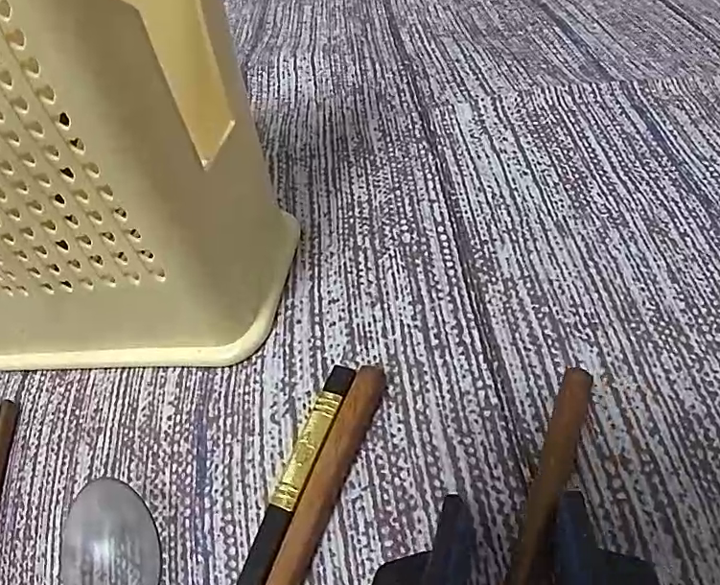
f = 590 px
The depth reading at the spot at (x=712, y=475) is 11.2 centimetres.
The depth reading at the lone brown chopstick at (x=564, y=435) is 12.7 centimetres.
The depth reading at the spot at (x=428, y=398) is 14.6 centimetres.
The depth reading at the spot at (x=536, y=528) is 11.4 centimetres.
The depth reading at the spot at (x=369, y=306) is 17.1 centimetres.
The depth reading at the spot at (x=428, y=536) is 12.2 centimetres.
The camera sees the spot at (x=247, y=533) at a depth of 13.4 centimetres.
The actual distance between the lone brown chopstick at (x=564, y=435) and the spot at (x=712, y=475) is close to 3.7 centimetres.
